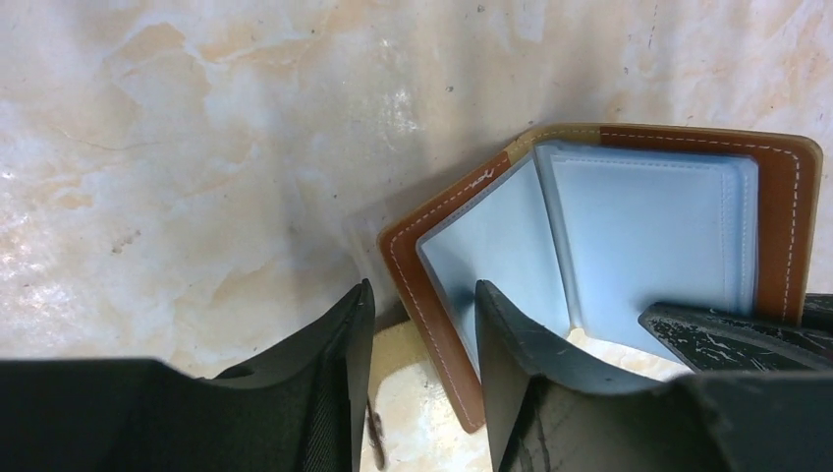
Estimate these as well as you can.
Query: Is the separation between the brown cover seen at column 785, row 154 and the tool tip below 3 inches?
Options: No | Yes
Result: No
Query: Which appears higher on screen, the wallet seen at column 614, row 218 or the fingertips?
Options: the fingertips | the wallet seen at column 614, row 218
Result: the wallet seen at column 614, row 218
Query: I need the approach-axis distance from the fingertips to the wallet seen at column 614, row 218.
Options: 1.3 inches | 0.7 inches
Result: 0.7 inches
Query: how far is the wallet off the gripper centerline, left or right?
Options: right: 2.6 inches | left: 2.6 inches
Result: right: 2.6 inches
